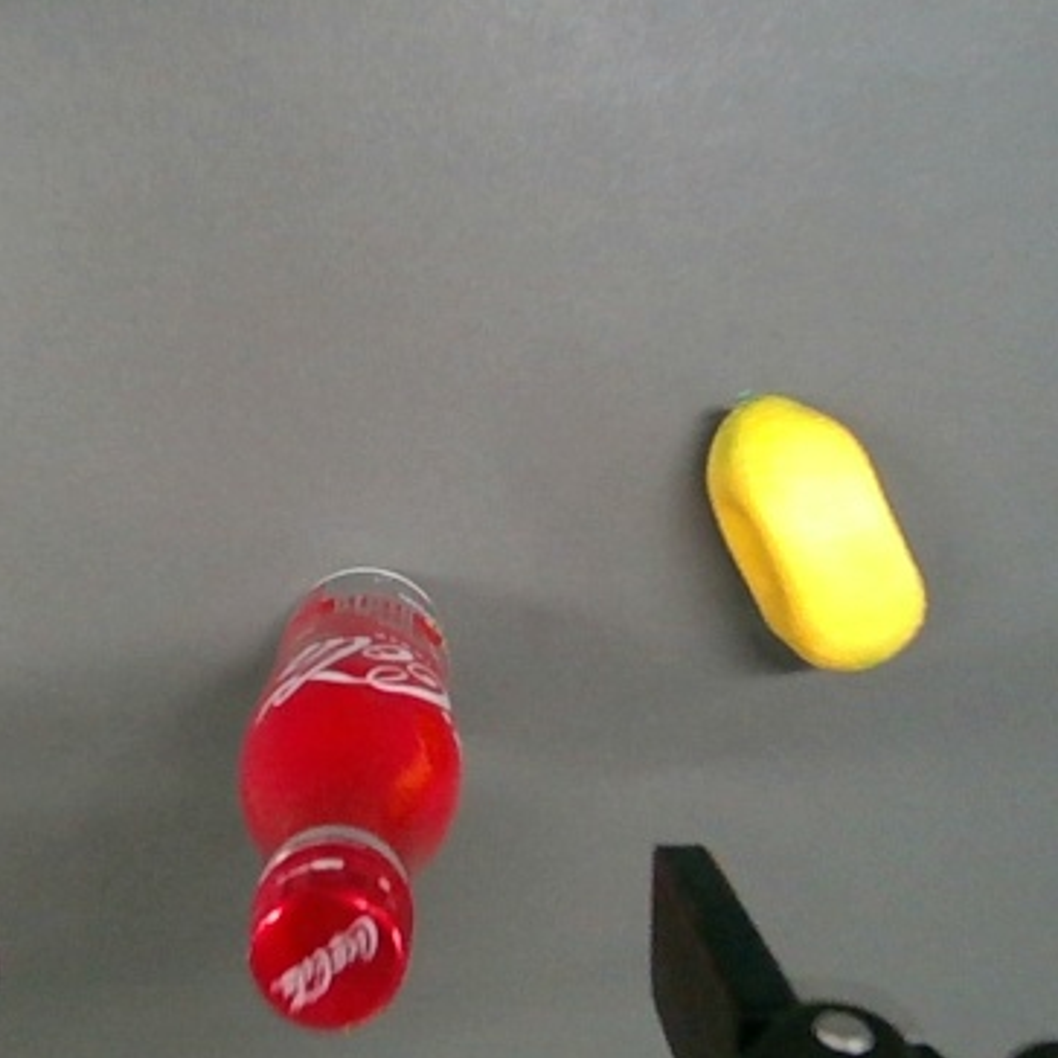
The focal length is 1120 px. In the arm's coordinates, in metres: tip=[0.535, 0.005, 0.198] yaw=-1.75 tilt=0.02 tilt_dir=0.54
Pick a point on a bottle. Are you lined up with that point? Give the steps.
Bottle: at (347, 774)
Where the gripper would land: (343, 673)
Offset right in the picture ~ 0.002 m
Offset up in the picture ~ -0.012 m
Picture right, in the arm's axes = (cos(yaw), sin(yaw)) = (cos(-1.75), sin(-1.75)) = (-0.178, -0.984)
Picture up, in the arm's axes = (-sin(yaw), cos(yaw)) = (0.984, -0.178)
Move = offset right * picture right + offset up * picture up = 0.002 * (-0.178, -0.984) + (-0.012) * (0.984, -0.178) = (-0.012, 0.000) m
Goal = tip + move = (0.535, 0.005) + (-0.012, 0.000) = (0.523, 0.005) m
Length of the move = sqrt((-0.012)**2 + 0.000**2) = 0.012 m
Lined up (within 0.02 m)? 0.012 < 0.02, so yes
